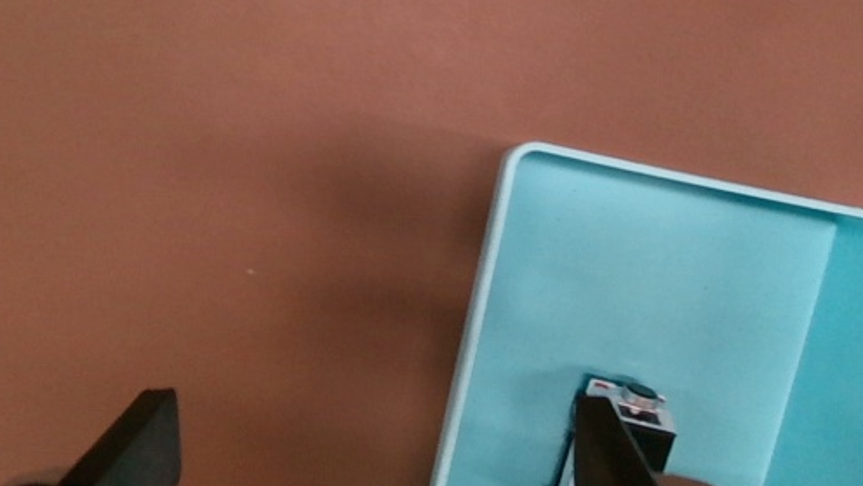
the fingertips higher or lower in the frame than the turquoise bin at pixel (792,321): lower
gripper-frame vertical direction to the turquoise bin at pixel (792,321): down
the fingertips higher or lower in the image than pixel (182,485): higher
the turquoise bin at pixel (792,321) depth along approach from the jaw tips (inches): 10.4
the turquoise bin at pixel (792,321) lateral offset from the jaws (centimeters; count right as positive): 25.3
